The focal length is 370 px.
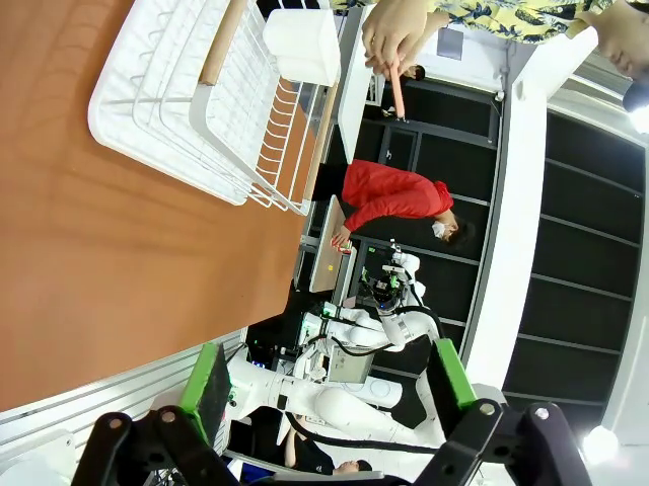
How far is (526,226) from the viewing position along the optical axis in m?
3.35

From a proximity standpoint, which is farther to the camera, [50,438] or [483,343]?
[483,343]

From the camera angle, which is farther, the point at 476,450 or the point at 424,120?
the point at 424,120

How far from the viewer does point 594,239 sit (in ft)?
10.70

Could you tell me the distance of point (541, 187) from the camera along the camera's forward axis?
334.4 centimetres

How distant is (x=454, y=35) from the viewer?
11.787 ft

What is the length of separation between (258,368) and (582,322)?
146.64 inches

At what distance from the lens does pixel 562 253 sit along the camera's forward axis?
332.5 centimetres

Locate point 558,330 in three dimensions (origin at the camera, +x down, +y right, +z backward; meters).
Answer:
(0.869, 2.471, -3.273)

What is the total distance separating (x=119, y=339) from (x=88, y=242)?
0.446ft

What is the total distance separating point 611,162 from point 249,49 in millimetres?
4479

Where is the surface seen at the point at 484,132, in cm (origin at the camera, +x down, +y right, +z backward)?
(-130.6, 179.4, -372.1)

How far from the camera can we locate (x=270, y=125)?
28.94 inches

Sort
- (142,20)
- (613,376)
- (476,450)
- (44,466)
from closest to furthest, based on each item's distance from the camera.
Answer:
1. (476,450)
2. (142,20)
3. (44,466)
4. (613,376)

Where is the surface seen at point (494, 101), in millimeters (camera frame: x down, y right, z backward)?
(-1708, 1977, -3729)

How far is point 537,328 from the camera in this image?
331.8 cm

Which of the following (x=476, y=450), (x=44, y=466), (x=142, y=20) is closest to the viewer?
(x=476, y=450)

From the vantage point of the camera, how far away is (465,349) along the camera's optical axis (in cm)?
345.0

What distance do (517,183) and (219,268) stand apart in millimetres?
3571

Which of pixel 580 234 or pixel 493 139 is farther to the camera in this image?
pixel 493 139

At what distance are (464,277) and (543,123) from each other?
6.400ft

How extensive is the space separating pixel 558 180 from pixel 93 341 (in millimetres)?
4215

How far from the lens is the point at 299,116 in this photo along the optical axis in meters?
0.94
